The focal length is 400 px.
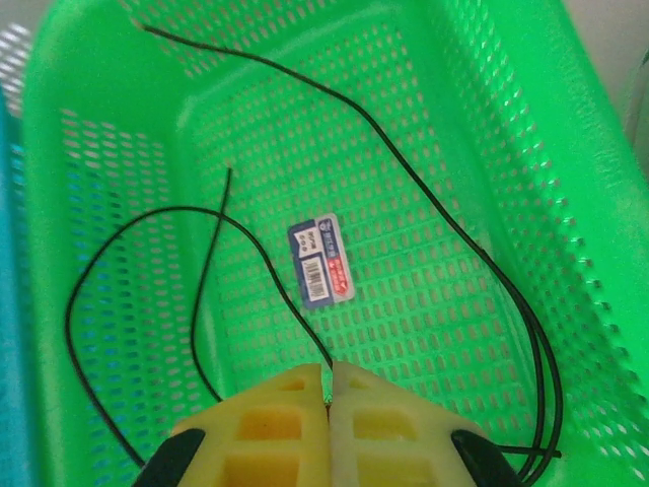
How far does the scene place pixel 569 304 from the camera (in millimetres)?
153

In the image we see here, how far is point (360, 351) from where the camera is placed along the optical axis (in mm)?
232

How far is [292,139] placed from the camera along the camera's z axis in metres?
0.268

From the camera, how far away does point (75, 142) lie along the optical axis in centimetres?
24.3

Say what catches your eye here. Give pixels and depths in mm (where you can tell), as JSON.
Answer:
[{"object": "green basket", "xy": [568, 152], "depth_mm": 125}, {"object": "small white-and-blue label", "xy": [322, 261], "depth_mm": 247}, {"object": "black cable", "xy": [436, 208]}]

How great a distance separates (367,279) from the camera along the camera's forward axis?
0.773ft

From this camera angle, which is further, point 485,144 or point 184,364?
point 184,364

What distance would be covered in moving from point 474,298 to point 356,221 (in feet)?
0.263

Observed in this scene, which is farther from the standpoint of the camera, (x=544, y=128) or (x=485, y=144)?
(x=485, y=144)

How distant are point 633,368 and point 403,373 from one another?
0.119m

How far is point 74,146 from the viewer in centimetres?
24.2

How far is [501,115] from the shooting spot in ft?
0.545

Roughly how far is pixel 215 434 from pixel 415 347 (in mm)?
174

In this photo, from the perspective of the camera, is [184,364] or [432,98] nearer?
[432,98]

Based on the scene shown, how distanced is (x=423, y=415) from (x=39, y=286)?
213 mm

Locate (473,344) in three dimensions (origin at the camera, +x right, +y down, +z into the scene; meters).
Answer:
(0.079, 0.053, 0.208)

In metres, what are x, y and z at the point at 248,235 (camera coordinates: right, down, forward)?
(-0.050, -0.005, 0.270)

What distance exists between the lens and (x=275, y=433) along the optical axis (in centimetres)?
7.3
